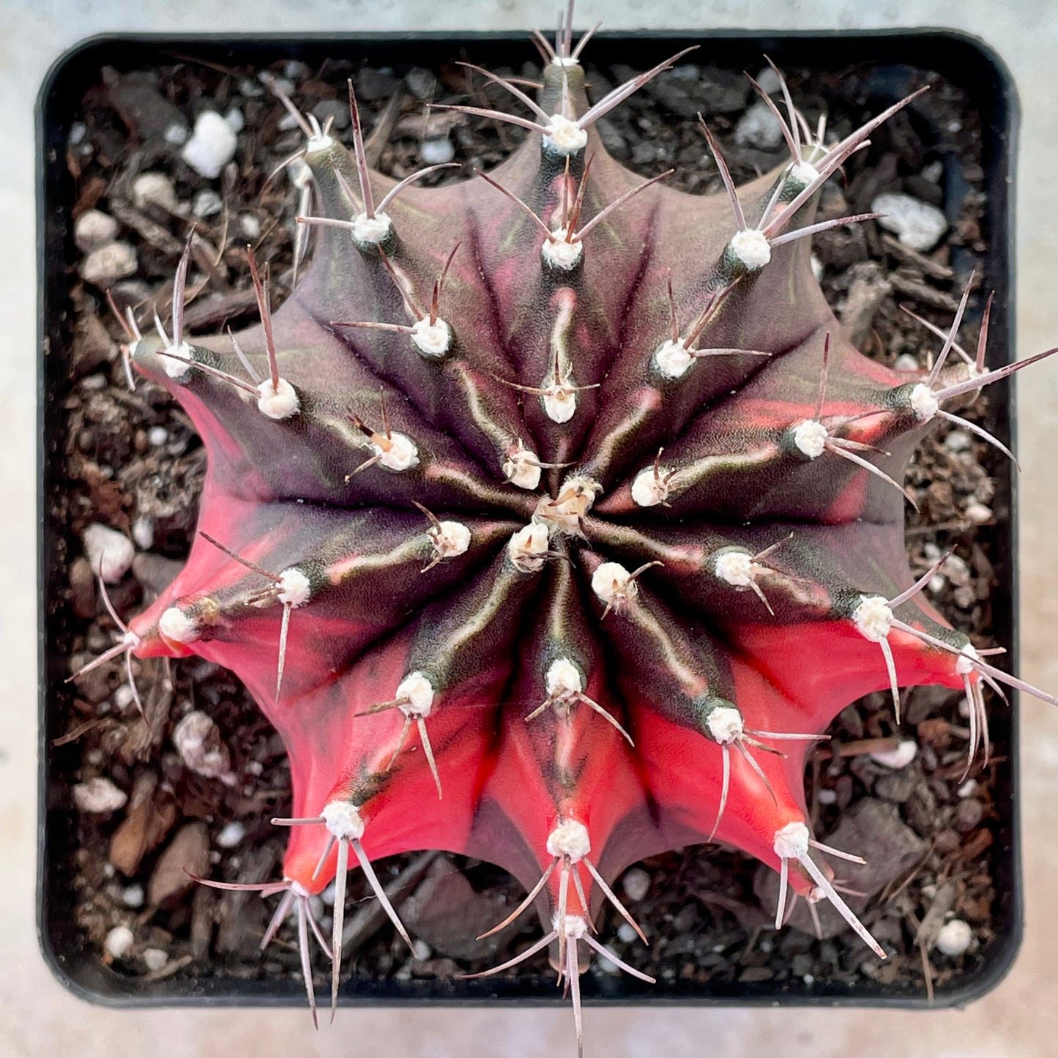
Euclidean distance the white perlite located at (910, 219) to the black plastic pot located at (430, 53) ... 1.7 inches
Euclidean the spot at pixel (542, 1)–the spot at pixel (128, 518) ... 2.2 inches
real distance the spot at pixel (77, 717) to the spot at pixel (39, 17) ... 2.4 inches
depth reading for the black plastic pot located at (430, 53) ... 5.2 inches
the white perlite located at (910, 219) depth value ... 5.3 inches
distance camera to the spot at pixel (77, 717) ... 5.2 inches
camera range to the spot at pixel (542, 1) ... 5.4 inches
